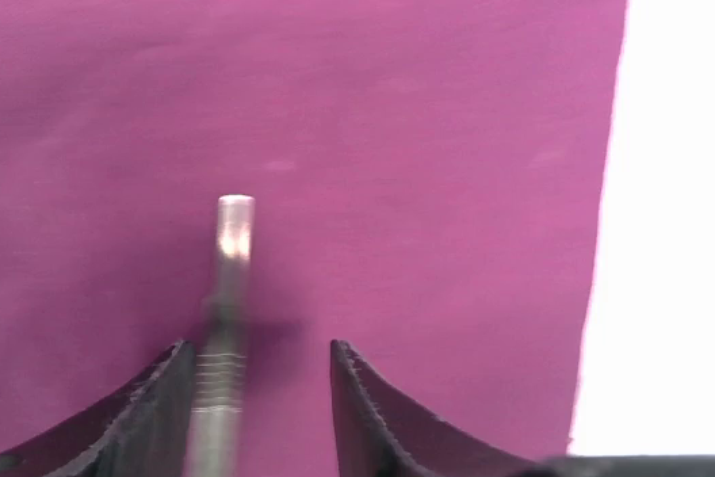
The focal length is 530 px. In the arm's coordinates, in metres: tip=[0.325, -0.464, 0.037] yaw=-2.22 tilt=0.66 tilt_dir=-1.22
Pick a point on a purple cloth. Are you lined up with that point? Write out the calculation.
Purple cloth: at (61, 95)
Going straight down, the gripper lands at: (246, 331)
Error right in the image ≈ -0.045 m
Error up in the image ≈ 0.068 m
Image right, in the arm's axes = (cos(yaw), sin(yaw)) = (cos(-2.22), sin(-2.22)) = (-0.605, -0.797)
Image up, in the arm's axes = (-sin(yaw), cos(yaw)) = (0.797, -0.605)
Move = error right × image right + error up × image up = -0.045 × (-0.605, -0.797) + 0.068 × (0.797, -0.605) = (0.081, -0.005) m
New position = tip + move = (0.325, -0.464) + (0.081, -0.005) = (0.406, -0.469) m
Length of the move = √(0.081² + (-0.005)²) = 0.081 m
Lined up (within 0.02 m)? 0.081 ≥ 0.02, so no
